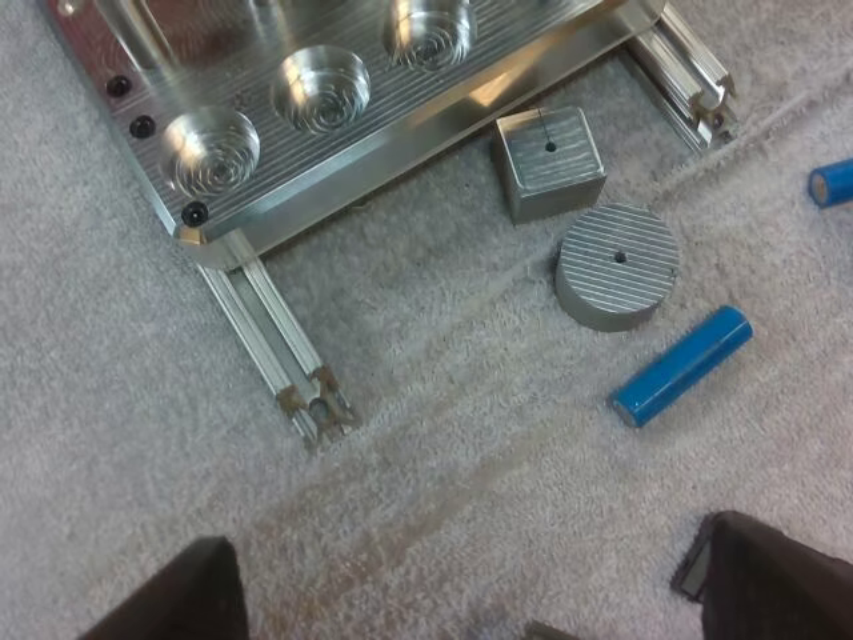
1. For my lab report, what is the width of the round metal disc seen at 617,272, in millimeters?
~50 mm
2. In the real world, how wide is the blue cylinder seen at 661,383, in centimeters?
~1.8 cm
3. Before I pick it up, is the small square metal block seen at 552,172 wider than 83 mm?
no
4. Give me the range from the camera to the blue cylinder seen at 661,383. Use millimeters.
~340 mm
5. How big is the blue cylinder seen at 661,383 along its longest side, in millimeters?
~67 mm
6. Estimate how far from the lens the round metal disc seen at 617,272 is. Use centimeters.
~34.1 cm
